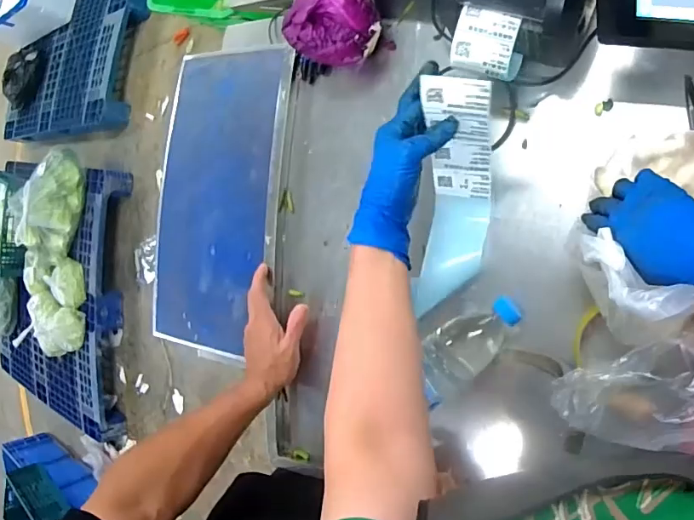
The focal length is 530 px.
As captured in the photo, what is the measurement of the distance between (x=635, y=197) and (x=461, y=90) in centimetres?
18.0

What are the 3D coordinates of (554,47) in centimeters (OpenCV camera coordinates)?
(20.1, -21.9, 47.3)

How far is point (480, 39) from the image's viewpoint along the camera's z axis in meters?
0.474

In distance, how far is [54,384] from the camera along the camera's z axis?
214.1cm

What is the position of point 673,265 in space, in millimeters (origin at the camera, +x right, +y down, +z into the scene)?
(243, 6, 339)

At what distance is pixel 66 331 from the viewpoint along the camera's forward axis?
1.960m

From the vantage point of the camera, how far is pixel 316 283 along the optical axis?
665mm

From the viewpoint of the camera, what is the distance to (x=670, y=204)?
14.25 inches

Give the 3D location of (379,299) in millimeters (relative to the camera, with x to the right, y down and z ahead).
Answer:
(27, 34, 451)

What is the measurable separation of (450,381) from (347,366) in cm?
18.9

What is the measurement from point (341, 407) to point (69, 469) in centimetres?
287.0

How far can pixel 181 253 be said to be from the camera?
1.043 meters

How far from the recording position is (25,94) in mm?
2439

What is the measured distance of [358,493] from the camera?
1.153 ft

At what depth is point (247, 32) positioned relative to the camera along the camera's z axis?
1.160 meters
